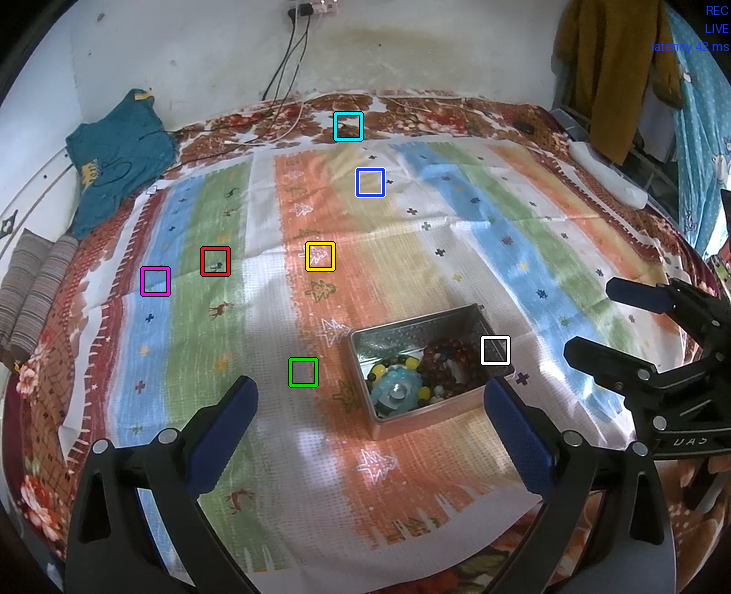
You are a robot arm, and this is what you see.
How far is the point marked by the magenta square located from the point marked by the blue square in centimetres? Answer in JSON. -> {"answer_cm": 45.4}
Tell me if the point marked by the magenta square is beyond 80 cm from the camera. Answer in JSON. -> {"answer": false}
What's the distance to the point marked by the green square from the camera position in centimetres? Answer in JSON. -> {"answer_cm": 29.2}
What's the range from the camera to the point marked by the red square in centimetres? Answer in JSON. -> {"answer_cm": 39.6}
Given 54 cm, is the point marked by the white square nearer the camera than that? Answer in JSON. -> {"answer": true}
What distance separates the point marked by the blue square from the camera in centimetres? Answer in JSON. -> {"answer_cm": 54.6}
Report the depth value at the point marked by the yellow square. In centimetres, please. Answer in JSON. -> {"answer_cm": 41.2}
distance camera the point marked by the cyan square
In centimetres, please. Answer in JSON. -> {"answer_cm": 74.8}
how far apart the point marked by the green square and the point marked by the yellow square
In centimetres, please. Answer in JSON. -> {"answer_cm": 18.8}
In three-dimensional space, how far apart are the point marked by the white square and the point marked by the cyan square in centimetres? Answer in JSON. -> {"answer_cm": 79.1}
